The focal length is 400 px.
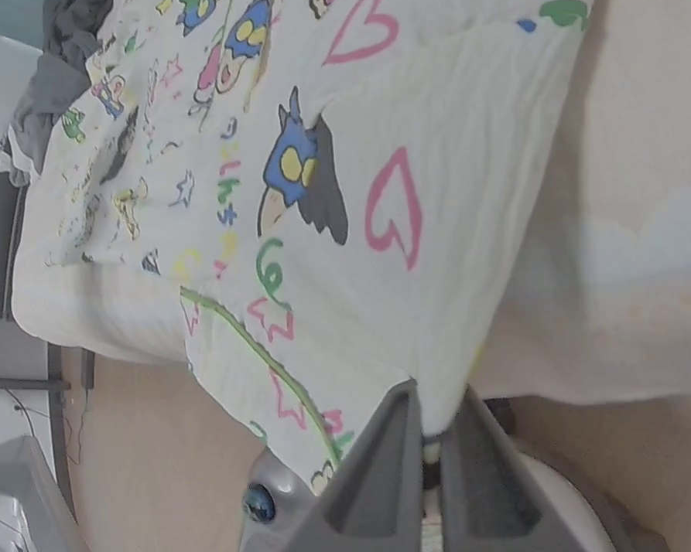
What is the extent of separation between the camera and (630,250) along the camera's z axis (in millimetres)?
64

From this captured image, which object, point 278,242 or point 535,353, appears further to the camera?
point 278,242

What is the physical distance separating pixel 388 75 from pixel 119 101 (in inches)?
13.59

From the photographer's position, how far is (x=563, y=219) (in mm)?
72

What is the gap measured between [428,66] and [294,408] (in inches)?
4.14

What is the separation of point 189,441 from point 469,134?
127.5cm

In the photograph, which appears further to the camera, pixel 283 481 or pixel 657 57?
pixel 283 481

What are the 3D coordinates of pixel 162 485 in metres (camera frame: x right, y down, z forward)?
(-0.607, 0.703, 1.272)

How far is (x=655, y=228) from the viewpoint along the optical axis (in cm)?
6.1

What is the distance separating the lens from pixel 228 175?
0.153 meters

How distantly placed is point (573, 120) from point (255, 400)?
13.0 centimetres

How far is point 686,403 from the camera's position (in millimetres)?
350

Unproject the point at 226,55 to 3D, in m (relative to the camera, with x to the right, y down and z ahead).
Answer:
(-0.062, -0.103, 0.175)

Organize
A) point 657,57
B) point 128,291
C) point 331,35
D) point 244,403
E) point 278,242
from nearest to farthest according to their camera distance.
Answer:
point 657,57, point 331,35, point 278,242, point 244,403, point 128,291

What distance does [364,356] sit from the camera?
101 millimetres

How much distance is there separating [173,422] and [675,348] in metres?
1.353

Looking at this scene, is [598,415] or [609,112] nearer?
[609,112]

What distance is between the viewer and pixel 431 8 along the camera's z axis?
6.5 cm

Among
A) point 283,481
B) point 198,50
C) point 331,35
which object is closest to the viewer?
point 331,35

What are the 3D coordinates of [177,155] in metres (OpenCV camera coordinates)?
(-0.086, -0.057, 0.193)

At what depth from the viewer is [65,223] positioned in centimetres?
42.5

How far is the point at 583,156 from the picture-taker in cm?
6.7

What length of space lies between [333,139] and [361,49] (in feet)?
0.069
